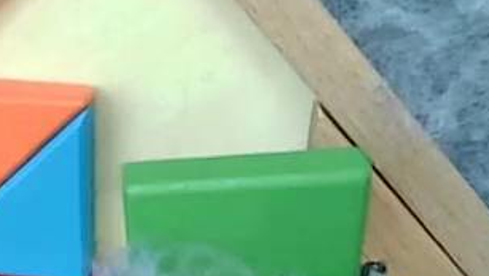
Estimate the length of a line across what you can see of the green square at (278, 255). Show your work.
Physical span: about 3.0 cm
Opposite edges: (156, 264), (361, 249)
Span in the image = sqrt((361 - 156)^2 + (264 - 249)^2) = 206 px
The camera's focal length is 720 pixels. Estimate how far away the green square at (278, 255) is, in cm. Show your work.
Depth = focal length * physical span / span in the image = 720 * 3.0 / 206 = 10.5 cm
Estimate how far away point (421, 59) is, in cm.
12.3
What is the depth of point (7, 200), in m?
0.130
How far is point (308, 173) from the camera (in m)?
0.099
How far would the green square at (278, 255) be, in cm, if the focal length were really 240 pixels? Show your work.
Depth = focal length * physical span / span in the image = 240 * 3.0 / 206 = 3.5 cm
